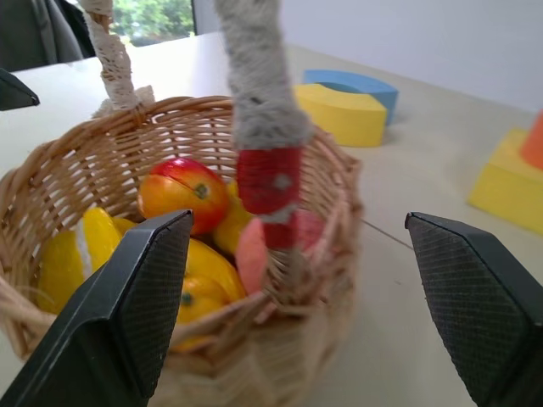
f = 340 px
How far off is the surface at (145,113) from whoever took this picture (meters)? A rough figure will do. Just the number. 0.24
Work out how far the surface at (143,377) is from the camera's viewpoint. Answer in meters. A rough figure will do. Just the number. 0.07
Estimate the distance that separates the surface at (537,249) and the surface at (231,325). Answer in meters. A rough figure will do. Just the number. 0.29
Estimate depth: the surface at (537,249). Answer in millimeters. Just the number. 270
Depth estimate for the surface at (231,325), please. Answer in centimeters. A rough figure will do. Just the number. 10
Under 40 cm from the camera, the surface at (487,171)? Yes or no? yes
